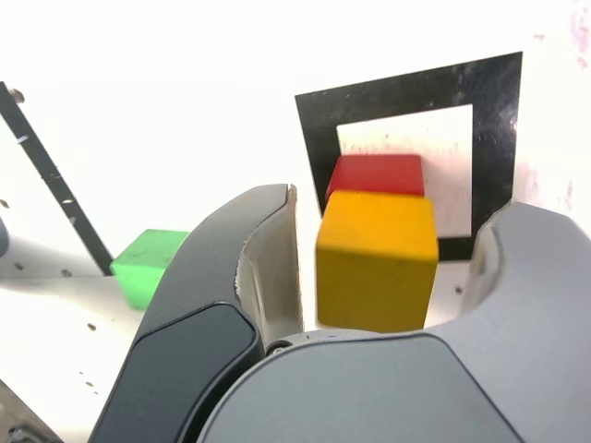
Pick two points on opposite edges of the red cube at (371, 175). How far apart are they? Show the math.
True span ≈ 4.0 cm
Edge pixels: (330, 178), (422, 173)
Apparent span = sqrt((422 - 330)^2 + (178 - 173)^2) = 92 px
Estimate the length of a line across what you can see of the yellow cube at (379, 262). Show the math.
True span ≈ 3.9 cm
Edge pixels: (316, 257), (436, 267)
Apparent span = sqrt((436 - 316)^2 + (267 - 257)^2) = 120 px
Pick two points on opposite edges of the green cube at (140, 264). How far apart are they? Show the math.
True span ≈ 4.6 cm
Edge pixels: (124, 294), (160, 230)
Apparent span = sqrt((160 - 124)^2 + (294 - 230)^2) = 73 px
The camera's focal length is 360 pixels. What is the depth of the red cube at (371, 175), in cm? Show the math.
Depth = focal length * true span / apparent span = 360 * 4.0 / 92 = 15.7 cm
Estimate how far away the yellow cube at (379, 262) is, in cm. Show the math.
Depth = focal length * true span / apparent span = 360 * 3.9 / 120 = 11.7 cm
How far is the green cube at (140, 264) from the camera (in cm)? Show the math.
Depth = focal length * true span / apparent span = 360 * 4.6 / 73 = 22.7 cm
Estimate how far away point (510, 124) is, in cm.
15.8
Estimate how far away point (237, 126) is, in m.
0.191
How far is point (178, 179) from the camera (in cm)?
21.9
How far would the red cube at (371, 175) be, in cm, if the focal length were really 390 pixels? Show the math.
Depth = focal length * true span / apparent span = 390 * 4.0 / 92 = 17.0 cm
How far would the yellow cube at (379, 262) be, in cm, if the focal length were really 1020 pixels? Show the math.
Depth = focal length * true span / apparent span = 1020 * 3.9 / 120 = 33.1 cm
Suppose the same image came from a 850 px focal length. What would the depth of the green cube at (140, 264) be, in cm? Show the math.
Depth = focal length * true span / apparent span = 850 * 4.6 / 73 = 53.6 cm
